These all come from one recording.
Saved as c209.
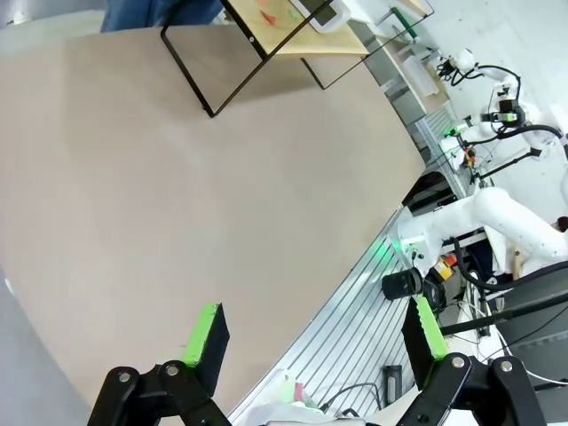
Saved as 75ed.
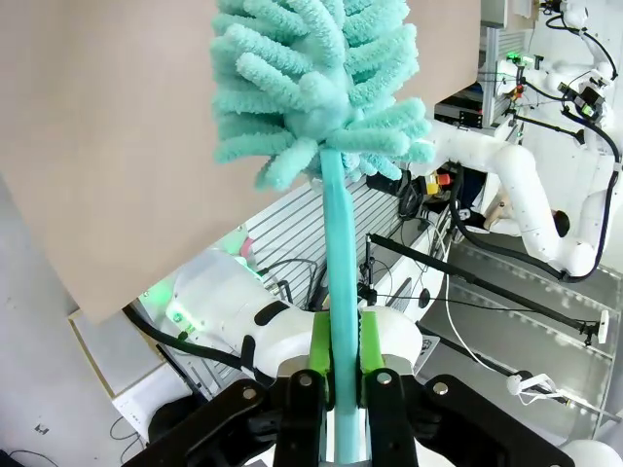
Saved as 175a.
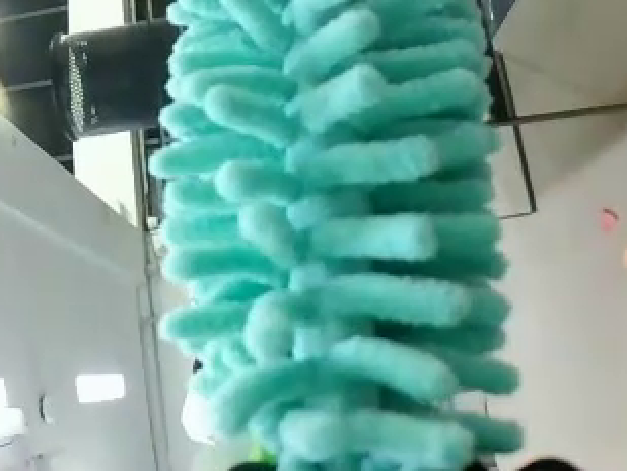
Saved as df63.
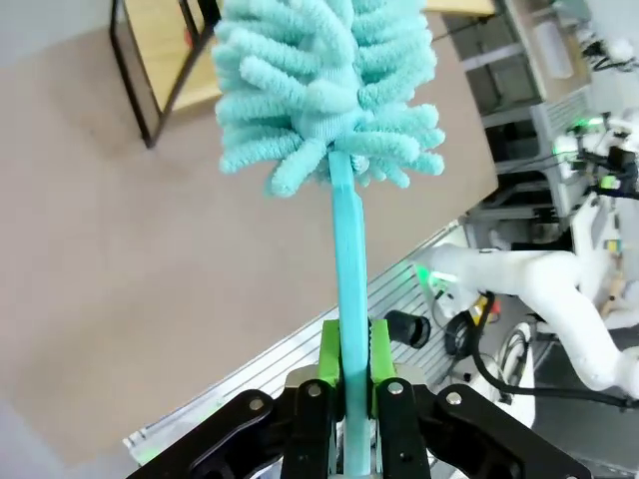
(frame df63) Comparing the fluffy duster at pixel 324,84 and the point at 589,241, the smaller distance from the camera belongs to the fluffy duster at pixel 324,84.
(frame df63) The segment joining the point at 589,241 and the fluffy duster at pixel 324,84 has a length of 222.0cm.
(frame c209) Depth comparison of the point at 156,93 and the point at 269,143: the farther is the point at 269,143.
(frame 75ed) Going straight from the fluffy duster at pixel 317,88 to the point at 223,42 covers 3.7cm.
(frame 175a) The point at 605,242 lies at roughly 64.2cm from the camera.
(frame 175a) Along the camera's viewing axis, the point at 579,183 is 68.9cm out.
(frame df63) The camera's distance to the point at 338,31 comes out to 10.1cm.
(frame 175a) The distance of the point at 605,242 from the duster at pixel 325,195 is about 59.4cm.
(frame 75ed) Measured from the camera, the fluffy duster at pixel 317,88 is 10.2cm away.
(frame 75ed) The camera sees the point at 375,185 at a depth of 95.6cm.
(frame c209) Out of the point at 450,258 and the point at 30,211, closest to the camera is the point at 30,211.
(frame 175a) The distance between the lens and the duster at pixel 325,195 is 11.2cm.
